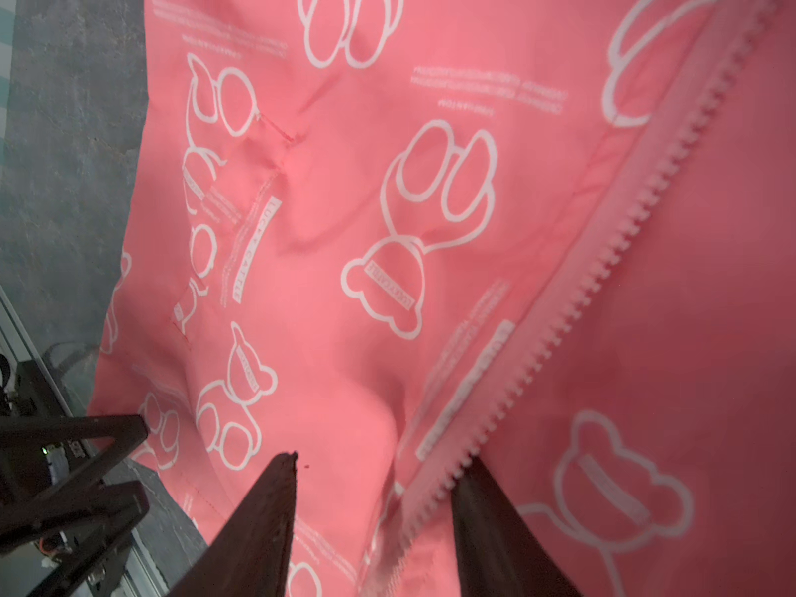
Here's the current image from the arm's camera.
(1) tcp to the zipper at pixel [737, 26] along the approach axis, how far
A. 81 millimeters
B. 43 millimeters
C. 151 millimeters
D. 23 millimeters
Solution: D
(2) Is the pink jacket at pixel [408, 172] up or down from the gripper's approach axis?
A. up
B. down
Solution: A
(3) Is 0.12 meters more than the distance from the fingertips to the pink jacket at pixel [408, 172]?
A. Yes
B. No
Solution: A
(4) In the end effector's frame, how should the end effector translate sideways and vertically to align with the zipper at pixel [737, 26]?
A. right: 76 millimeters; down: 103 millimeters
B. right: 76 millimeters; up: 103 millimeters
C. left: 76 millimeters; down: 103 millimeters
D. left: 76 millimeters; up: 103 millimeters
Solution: B
